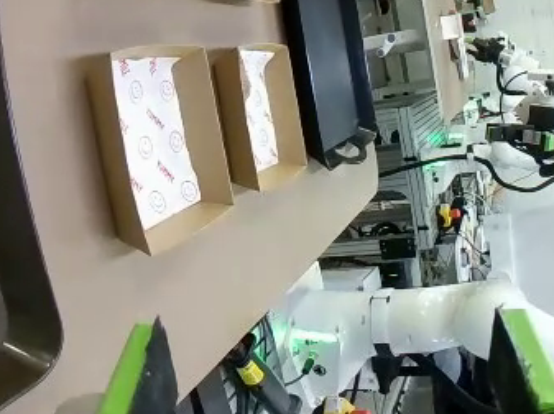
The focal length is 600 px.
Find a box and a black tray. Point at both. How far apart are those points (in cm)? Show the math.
Box: at (193, 84), depth ≈ 50.6 cm
Black tray: at (321, 17), depth ≈ 87.8 cm
Difference across the image ≈ 16.3 cm
Depth difference = 87.8 − 50.6 = 37.2 cm
Total distance = √(difference across the image² + depth difference²) = √(16.3² + 37.2²) = 40.6 cm
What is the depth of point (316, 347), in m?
0.95
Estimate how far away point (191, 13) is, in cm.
53.8
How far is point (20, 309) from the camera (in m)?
0.29
